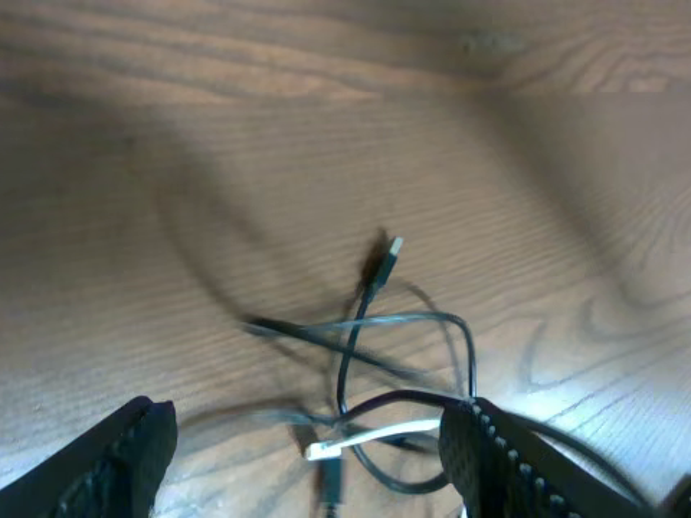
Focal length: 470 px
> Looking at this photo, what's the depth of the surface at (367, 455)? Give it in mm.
256mm or so.
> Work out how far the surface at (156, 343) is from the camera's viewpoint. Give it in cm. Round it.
Looks like 20cm.
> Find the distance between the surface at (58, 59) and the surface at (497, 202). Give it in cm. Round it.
29cm
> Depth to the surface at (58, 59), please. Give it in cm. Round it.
It's roughly 19cm from the lens.
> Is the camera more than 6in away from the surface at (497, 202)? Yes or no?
Yes.
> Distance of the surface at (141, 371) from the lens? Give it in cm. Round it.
It's about 19cm away.
